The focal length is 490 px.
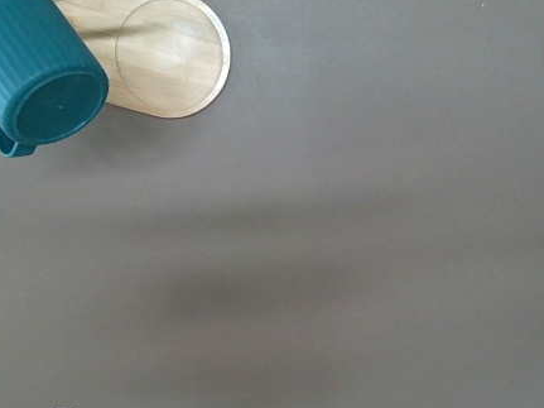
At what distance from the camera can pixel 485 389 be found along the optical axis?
25.90 inches

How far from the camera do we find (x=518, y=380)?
657 mm

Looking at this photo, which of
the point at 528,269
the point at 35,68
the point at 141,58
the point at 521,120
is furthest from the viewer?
the point at 528,269

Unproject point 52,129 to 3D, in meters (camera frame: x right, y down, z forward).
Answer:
(-0.150, -0.051, 0.332)

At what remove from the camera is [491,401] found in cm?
66.2

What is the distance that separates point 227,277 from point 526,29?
1.470 feet

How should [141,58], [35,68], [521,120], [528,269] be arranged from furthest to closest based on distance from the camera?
[528,269] > [521,120] > [141,58] > [35,68]

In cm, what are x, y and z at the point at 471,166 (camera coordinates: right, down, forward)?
(23.8, -4.5, 59.6)

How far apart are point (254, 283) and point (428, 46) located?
1.130 ft

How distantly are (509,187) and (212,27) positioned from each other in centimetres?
39.8

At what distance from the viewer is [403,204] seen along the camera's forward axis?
0.60 meters

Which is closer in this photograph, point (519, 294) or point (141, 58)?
point (141, 58)

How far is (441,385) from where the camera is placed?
65.4 cm

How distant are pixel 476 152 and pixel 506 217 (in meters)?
0.09

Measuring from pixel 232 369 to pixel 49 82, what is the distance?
45.5cm

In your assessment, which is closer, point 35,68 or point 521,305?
point 35,68

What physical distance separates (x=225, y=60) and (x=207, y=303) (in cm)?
29.6

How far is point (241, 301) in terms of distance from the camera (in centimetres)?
61.7

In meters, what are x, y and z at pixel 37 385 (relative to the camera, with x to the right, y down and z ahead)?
(-0.316, 0.244, 0.629)

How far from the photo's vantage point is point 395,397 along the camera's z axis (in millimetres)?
655

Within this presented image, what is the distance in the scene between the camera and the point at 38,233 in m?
0.59

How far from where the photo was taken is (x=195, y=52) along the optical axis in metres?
0.55

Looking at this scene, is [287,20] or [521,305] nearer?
[287,20]
